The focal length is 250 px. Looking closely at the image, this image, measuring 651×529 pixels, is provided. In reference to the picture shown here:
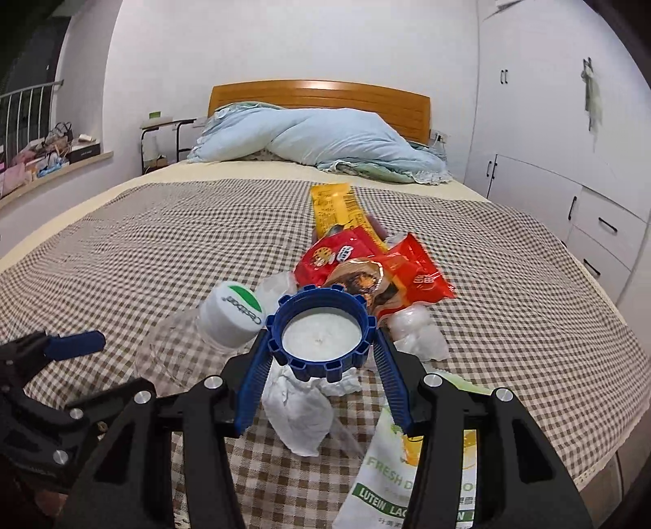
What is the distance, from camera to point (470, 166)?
1.738 m

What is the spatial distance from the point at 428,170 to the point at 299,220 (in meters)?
0.816

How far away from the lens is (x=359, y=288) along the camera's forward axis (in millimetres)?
210

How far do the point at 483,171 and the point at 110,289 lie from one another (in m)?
2.150

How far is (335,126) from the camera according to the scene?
3.447 feet

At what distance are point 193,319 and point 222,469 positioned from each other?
0.215 metres

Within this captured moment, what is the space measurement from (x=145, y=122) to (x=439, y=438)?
7.515 feet

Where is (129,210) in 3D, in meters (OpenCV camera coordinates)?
(-0.539, -0.166, 0.527)

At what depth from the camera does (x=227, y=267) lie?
31.7 cm

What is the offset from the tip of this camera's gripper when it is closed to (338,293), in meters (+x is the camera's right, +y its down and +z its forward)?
(0.007, -0.024, 0.005)

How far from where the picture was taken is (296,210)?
53.2 cm

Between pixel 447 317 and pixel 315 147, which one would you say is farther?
pixel 315 147

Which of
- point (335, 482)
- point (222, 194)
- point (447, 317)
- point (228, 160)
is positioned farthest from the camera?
point (228, 160)

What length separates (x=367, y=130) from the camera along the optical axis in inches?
40.59

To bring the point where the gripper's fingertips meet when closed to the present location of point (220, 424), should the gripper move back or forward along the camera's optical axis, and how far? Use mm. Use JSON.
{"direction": "back", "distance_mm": 68}

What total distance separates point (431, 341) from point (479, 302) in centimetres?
16.9

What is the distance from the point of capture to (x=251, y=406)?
0.077 m

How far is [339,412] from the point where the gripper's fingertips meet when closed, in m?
0.080

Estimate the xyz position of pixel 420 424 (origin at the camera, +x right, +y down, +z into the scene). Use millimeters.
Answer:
(29, 47, 62)

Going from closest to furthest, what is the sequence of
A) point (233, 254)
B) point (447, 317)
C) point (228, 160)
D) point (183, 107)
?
point (447, 317)
point (233, 254)
point (228, 160)
point (183, 107)

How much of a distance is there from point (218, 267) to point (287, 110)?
1.341 m

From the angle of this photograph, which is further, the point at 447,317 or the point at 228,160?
the point at 228,160

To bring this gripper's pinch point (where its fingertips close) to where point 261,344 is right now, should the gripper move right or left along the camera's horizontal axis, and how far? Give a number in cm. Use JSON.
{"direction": "left", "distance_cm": 2.9}

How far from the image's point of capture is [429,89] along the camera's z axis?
4.977ft

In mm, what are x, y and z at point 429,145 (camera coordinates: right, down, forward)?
(837, -985, 1694)

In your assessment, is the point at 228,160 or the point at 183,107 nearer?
the point at 228,160

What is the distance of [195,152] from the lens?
1.308 metres
